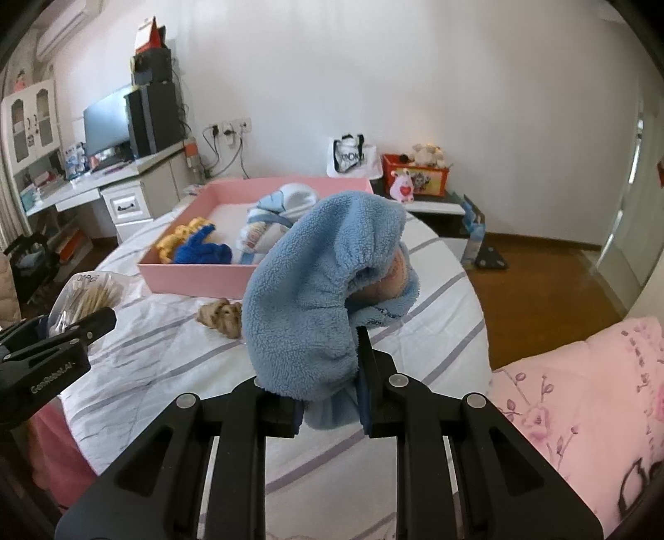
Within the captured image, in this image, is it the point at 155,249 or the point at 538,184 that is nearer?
the point at 155,249

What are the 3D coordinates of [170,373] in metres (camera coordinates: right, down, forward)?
(-0.138, 0.092, 0.179)

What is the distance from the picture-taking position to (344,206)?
0.273 feet

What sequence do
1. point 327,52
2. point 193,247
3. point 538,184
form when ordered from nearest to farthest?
point 193,247
point 327,52
point 538,184

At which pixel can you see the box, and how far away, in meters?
(195, 283), 0.242 meters

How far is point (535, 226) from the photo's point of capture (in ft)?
5.802

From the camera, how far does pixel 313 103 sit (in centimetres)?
134.9

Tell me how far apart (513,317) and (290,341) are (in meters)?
1.445

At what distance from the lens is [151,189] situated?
0.933 meters

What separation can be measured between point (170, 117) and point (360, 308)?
5.212 feet

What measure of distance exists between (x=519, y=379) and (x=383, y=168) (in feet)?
3.851

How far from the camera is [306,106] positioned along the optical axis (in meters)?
1.361

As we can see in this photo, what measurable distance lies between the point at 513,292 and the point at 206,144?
2195mm

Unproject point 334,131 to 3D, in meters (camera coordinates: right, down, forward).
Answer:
(0.034, -0.870, 1.461)

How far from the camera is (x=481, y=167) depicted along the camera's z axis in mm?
1527

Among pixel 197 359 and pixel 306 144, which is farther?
pixel 306 144

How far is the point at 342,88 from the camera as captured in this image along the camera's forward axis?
128.7 cm

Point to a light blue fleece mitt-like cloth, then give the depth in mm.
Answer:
[316, 287], 81 mm

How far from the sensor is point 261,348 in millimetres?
72
